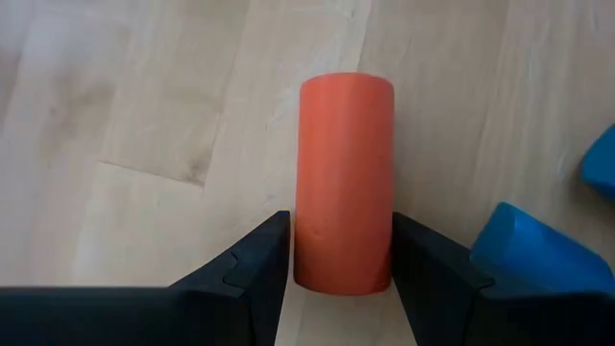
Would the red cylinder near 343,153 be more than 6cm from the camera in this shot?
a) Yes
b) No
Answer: a
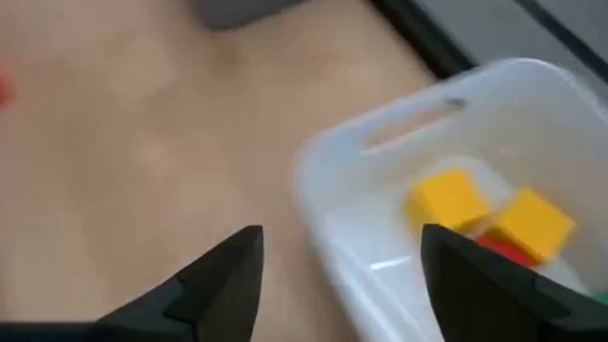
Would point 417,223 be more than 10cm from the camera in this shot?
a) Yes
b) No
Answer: a
